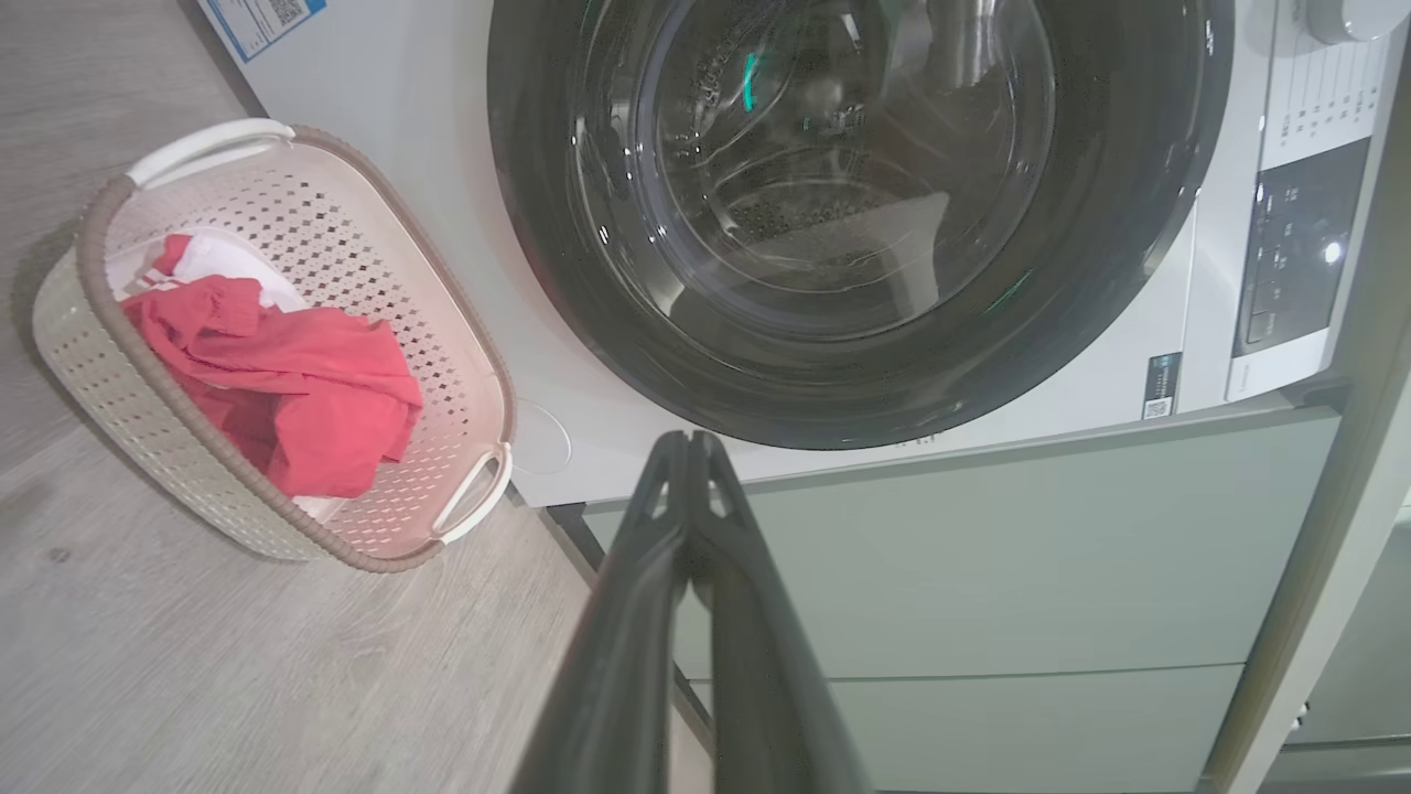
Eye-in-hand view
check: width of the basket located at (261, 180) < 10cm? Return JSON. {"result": false}
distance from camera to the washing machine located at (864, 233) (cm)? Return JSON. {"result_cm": 46.2}
